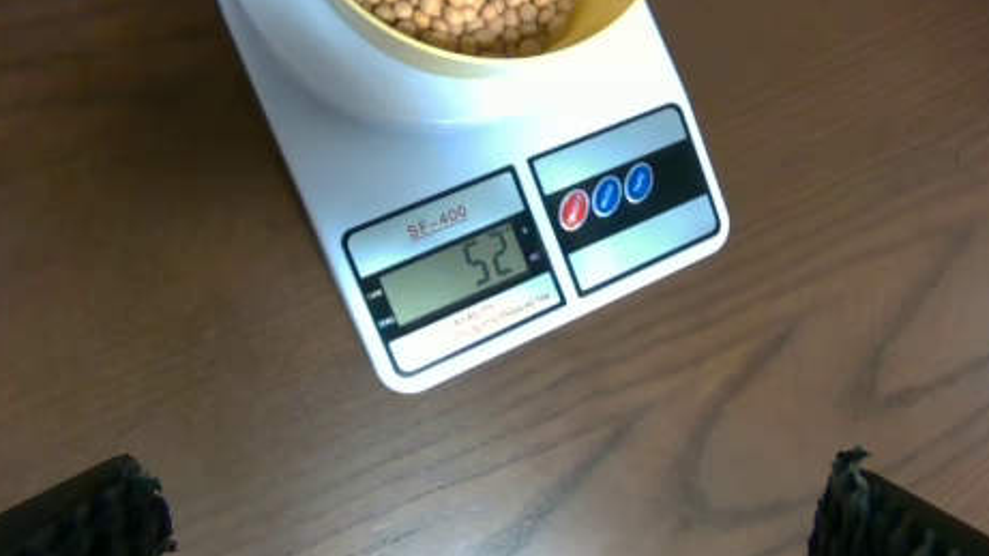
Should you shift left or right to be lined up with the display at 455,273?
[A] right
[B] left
B
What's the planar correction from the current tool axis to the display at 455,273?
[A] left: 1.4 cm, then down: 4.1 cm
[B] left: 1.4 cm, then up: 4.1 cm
A
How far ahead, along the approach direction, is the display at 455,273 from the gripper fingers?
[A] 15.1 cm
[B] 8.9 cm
A
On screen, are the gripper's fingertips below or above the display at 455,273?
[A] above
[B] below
B
